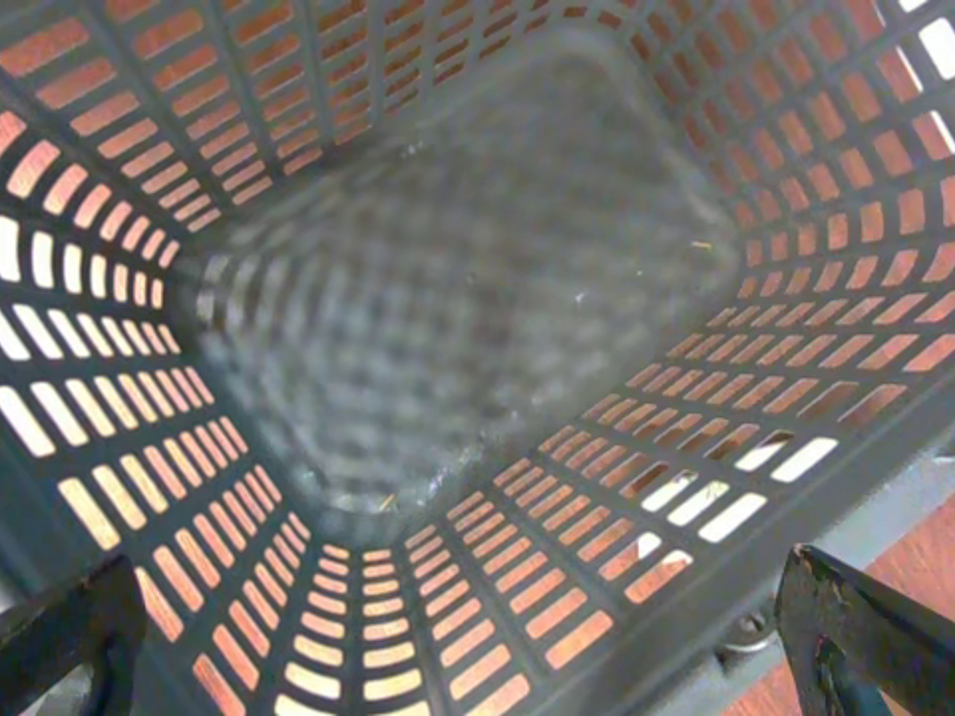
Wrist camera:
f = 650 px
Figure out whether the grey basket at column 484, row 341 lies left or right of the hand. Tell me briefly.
Right, as far as I can tell.
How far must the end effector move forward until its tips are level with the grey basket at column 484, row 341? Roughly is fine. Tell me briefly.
About 0.33 m along the axis.
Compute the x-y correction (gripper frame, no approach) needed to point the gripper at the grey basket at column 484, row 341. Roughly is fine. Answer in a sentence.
Move the gripper 0.01 m to the right and 0.11 m down.
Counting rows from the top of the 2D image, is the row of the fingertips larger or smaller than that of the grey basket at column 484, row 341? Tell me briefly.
The row number is larger for the fingertips.
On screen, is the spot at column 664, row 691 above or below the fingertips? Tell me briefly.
The spot at column 664, row 691 appears below the fingertips in the 2D image.
